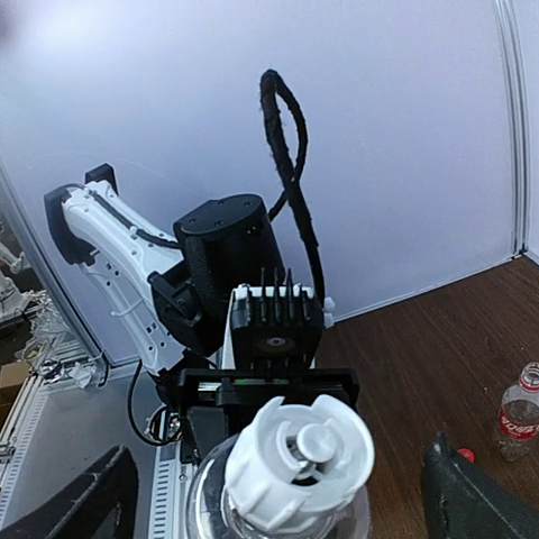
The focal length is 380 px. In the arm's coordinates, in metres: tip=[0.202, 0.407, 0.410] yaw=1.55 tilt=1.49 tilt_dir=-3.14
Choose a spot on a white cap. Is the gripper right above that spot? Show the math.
White cap: pixel (299, 463)
Where the gripper would land: (280, 471)
Offset right in the picture ≈ 0.008 m
Offset up in the picture ≈ -0.006 m, ignoring height (the point only appears above the landing spot because of the viewpoint)
Picture right, in the arm's axes = (cos(yaw), sin(yaw)) = (cos(1.55), sin(1.55)) = (0.021, 1.000)
Picture up, in the arm's axes = (-sin(yaw), cos(yaw)) = (-1.000, 0.021)
Move = offset right × picture right + offset up × picture up = 0.008 × (0.021, 1.000) + (-0.006) × (-1.000, 0.021) = (0.006, 0.008) m
New position = tip + move = (0.202, 0.407) + (0.006, 0.008) = (0.208, 0.415) m
Length of the move = √(0.006² + 0.008²) = 0.010 m
Lined up (within 0.02 m)? 0.010 < 0.02, so yes
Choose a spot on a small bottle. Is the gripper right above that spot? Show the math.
Small bottle: pixel (527, 403)
Where the gripper would land: (280, 471)
Offset right in the picture ≈ 0.215 m
Offset up in the picture ≈ 0.174 m
Picture right, in the arm's axes = (cos(yaw), sin(yaw)) = (cos(1.55), sin(1.55)) = (0.021, 1.000)
Picture up, in the arm's axes = (-sin(yaw), cos(yaw)) = (-1.000, 0.021)
Move = offset right × picture right + offset up × picture up = 0.215 × (0.021, 1.000) + 0.174 × (-1.000, 0.021) = (-0.169, 0.219) m
New position = tip + move = (0.202, 0.407) + (-0.169, 0.219) = (0.033, 0.626) m
Length of the move = √((-0.169)² + 0.219²) = 0.277 m
Lined up (within 0.02 m)? 0.277 ≥ 0.02, so no
